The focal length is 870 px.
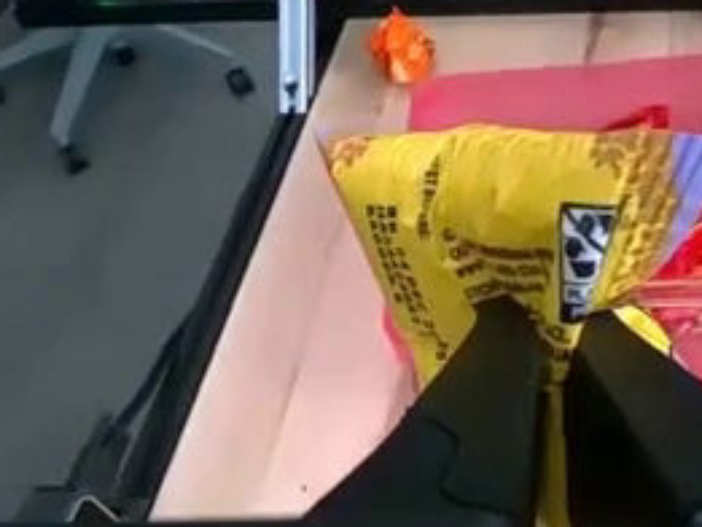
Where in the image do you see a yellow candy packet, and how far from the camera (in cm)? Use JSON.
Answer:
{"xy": [496, 243], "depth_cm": 9.9}

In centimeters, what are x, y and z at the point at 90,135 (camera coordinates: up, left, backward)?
(28.9, 57.3, -203.0)

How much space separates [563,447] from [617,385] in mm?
16

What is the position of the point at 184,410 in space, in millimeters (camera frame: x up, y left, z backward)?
(-74, 83, -471)

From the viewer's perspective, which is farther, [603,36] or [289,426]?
[603,36]

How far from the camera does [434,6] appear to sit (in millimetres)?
637

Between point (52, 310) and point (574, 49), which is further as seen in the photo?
point (52, 310)

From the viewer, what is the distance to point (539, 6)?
2.012ft

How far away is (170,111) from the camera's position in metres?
2.024

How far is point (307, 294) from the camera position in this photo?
50.1 cm

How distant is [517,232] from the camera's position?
97 millimetres

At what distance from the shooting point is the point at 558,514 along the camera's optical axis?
0.315ft

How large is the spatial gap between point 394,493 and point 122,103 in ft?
6.976

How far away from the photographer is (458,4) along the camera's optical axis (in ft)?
2.069

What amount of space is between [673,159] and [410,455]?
0.045 m

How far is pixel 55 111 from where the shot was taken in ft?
6.508

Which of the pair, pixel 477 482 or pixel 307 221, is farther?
pixel 307 221
